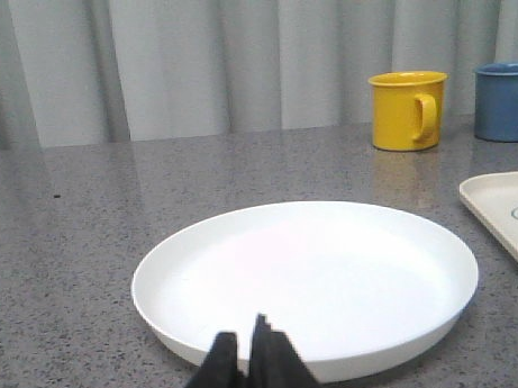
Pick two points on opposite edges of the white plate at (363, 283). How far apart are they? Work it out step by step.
Physical size: about 16.9 cm
Edge pixels: (132, 291), (473, 291)
Size in the image = 473 - 132 = 341 px
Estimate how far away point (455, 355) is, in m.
0.246
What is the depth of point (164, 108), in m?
0.687
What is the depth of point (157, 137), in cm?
70.3
